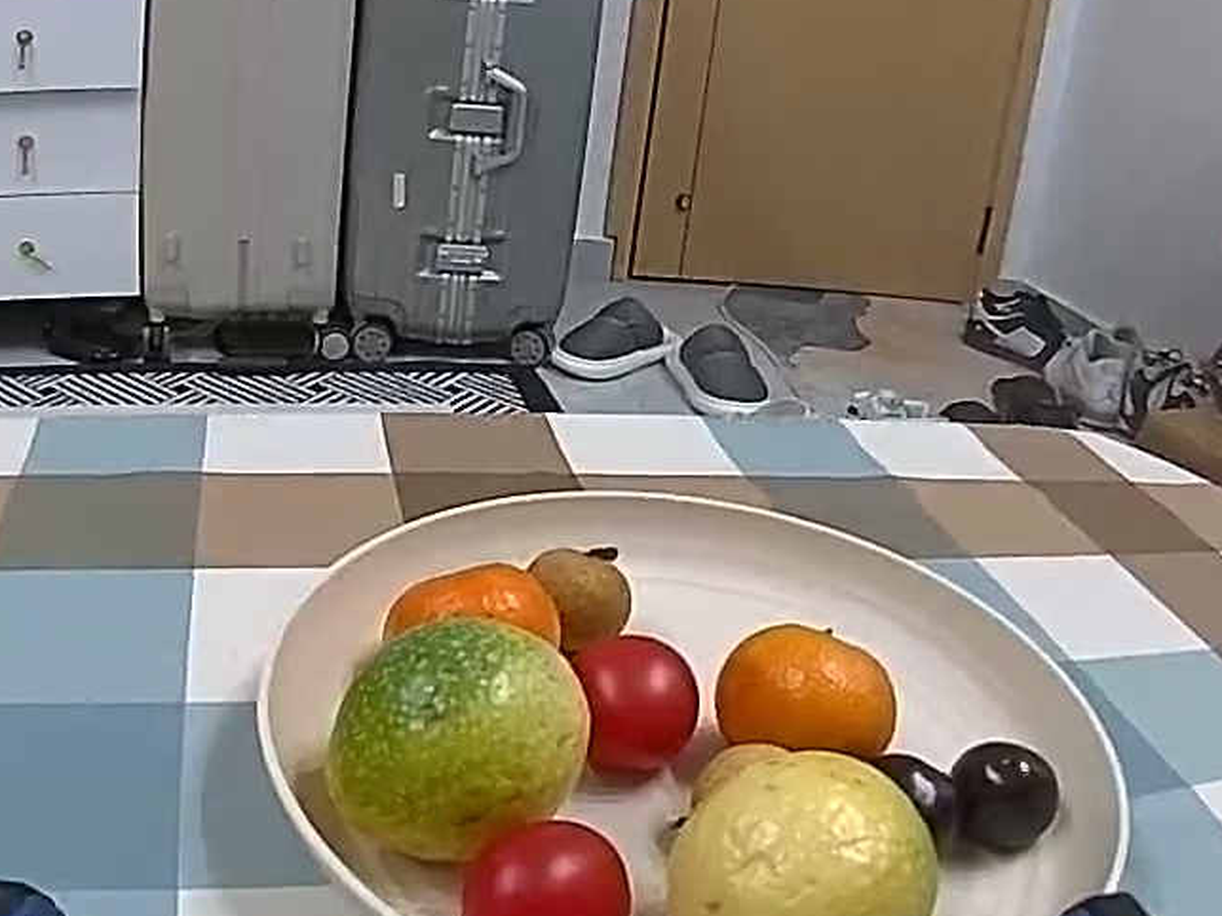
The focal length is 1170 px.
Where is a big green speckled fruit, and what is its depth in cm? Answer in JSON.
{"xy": [466, 723], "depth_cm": 23.9}
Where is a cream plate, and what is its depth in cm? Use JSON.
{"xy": [707, 569], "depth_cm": 37.5}
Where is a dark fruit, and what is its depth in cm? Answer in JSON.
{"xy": [1004, 783], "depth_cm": 27.1}
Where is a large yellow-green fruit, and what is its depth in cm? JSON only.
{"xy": [802, 877], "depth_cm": 20.8}
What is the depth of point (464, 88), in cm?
165.7
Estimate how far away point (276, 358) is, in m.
1.852
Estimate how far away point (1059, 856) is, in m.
0.259
